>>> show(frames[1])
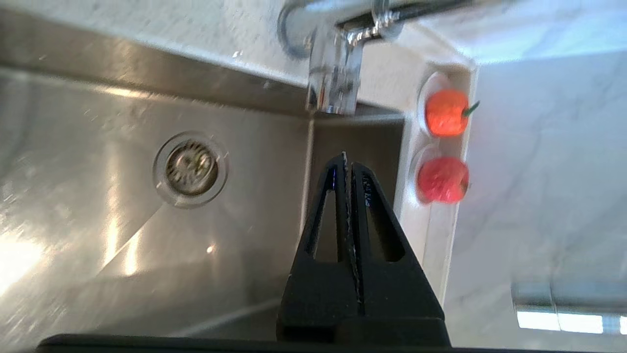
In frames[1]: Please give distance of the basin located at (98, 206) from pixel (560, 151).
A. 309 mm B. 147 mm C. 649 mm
C. 649 mm
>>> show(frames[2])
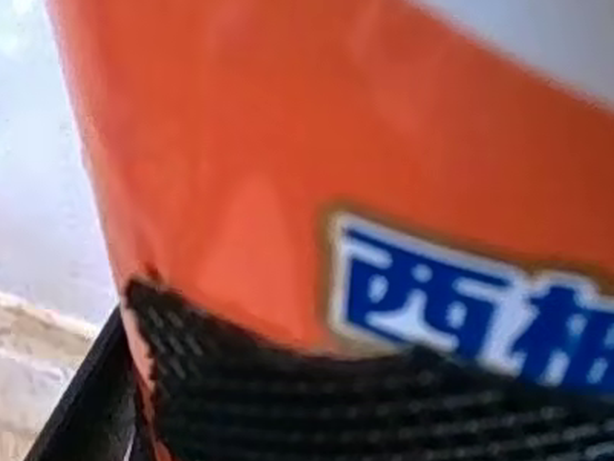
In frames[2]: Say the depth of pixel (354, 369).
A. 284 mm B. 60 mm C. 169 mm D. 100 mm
B. 60 mm
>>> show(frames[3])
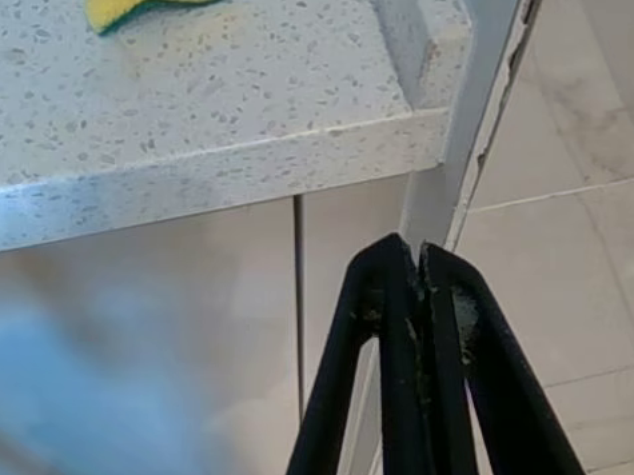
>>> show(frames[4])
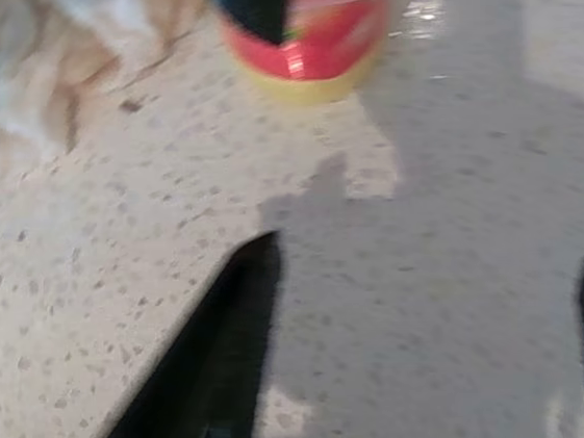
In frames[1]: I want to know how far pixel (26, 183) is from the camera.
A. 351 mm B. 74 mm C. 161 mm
A. 351 mm
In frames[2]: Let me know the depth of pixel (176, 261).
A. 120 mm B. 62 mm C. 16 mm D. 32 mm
B. 62 mm
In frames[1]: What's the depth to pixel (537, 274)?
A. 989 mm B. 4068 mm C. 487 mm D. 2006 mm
C. 487 mm
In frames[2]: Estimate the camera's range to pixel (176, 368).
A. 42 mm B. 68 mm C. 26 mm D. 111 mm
B. 68 mm
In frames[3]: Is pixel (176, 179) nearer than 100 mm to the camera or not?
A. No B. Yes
A. No
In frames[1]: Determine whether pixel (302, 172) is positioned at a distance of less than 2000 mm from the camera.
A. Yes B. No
A. Yes
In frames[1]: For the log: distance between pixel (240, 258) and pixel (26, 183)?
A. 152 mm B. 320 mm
B. 320 mm
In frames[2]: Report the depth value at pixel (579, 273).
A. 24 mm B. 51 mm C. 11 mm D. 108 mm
B. 51 mm
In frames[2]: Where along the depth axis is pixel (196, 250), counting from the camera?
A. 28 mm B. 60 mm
B. 60 mm
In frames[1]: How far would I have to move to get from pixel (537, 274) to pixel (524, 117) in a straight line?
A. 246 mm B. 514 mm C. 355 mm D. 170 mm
A. 246 mm
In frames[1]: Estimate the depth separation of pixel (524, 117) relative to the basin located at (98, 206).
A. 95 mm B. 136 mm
A. 95 mm
